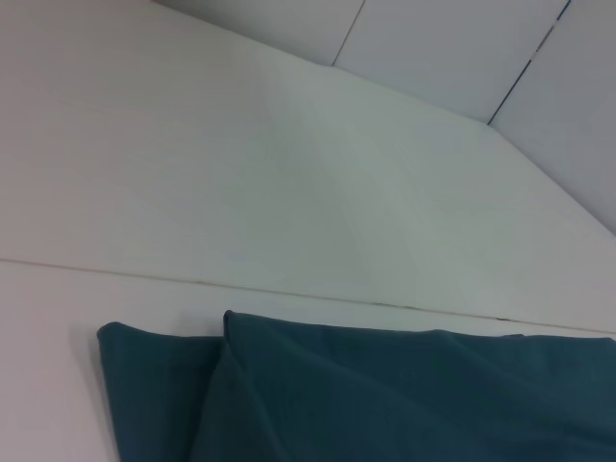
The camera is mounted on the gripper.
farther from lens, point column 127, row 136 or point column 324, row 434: point column 127, row 136
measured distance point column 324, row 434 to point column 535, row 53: 40 inches
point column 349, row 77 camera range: 39 inches
